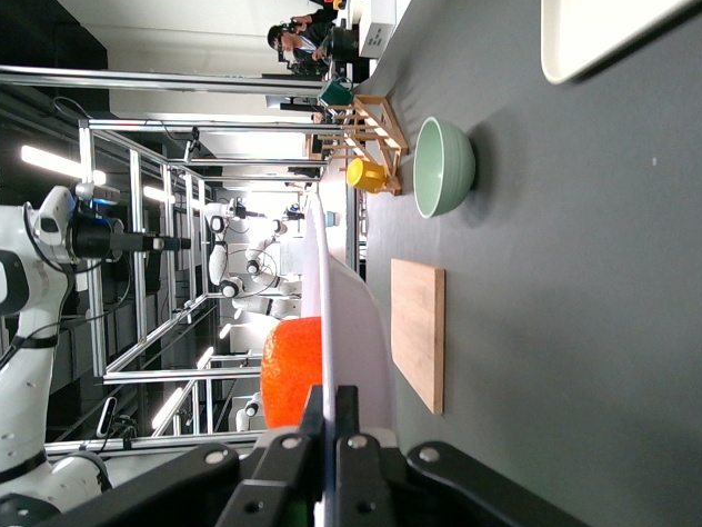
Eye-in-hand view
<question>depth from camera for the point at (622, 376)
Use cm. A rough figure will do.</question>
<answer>~31 centimetres.</answer>
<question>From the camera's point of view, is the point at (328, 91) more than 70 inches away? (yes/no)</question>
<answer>No.</answer>
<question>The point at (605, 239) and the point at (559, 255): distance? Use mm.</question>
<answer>~61 millimetres.</answer>
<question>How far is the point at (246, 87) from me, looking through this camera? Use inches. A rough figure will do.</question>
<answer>~54 inches.</answer>
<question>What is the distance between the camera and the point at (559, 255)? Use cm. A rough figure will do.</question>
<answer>~38 centimetres.</answer>
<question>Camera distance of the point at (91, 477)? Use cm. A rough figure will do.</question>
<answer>~80 centimetres.</answer>
